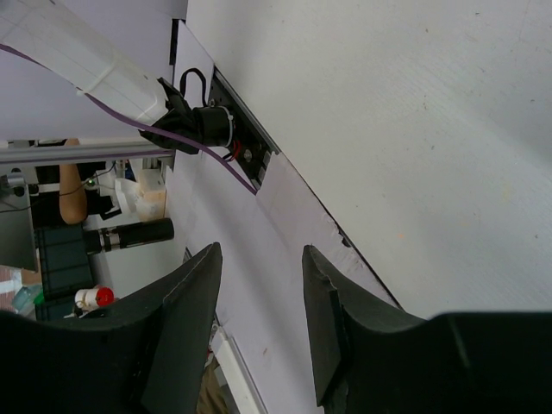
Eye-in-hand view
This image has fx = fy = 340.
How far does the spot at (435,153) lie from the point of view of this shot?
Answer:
269 mm
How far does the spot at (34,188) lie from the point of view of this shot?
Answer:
922 mm
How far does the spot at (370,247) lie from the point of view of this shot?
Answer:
343 mm
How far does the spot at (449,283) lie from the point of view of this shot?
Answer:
275 mm
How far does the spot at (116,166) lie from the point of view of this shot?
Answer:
1255 mm
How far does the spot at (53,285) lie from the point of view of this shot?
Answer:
2282 mm
